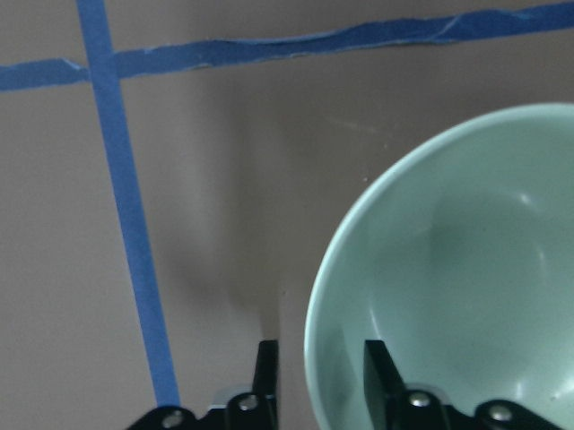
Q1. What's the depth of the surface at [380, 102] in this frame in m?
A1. 0.161

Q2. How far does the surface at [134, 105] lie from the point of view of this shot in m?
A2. 0.158

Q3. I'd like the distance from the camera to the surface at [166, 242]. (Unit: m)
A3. 0.167

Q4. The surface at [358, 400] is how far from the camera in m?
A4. 0.159

